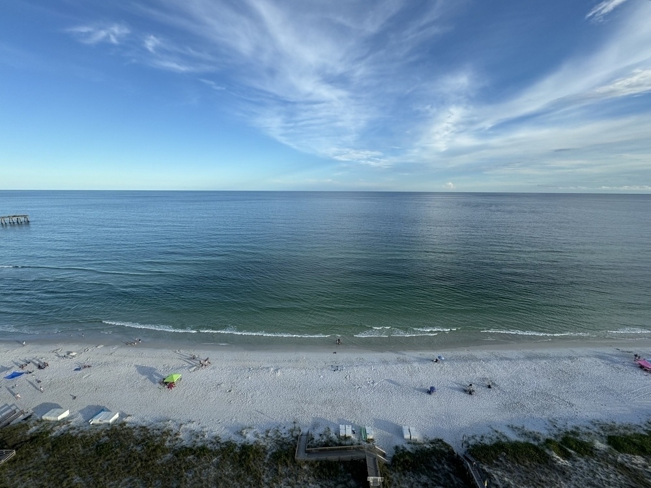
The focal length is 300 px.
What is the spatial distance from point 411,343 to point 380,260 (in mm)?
29359

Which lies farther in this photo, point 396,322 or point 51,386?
point 396,322

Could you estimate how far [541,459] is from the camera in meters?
19.8

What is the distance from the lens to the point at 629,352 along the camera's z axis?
32750mm

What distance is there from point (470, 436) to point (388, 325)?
18036 millimetres

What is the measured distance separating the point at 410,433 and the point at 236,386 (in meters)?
15.5

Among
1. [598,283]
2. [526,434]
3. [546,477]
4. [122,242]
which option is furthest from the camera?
[122,242]

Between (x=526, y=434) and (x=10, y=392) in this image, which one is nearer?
(x=526, y=434)

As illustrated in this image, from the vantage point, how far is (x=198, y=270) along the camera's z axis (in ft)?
188

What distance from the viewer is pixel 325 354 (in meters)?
33.3

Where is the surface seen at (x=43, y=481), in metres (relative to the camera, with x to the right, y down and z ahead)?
(-17.21, 14.46, 18.11)

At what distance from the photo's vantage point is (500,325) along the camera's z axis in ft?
130

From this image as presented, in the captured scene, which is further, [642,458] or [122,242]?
[122,242]

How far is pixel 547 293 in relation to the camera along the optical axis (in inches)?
1869

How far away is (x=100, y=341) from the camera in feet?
117

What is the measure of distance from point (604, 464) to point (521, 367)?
11224 mm

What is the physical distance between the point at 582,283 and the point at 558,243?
110 feet

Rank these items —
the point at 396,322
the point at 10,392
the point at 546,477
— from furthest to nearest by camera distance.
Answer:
the point at 396,322 > the point at 10,392 > the point at 546,477

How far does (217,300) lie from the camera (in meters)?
45.2

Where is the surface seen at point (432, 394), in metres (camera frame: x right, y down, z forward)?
(9.49, 13.36, 26.36)

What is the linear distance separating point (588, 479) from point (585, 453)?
7.71 ft

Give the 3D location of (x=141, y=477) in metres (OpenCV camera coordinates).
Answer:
(-11.44, 14.47, 18.42)

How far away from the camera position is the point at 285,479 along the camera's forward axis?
1841cm
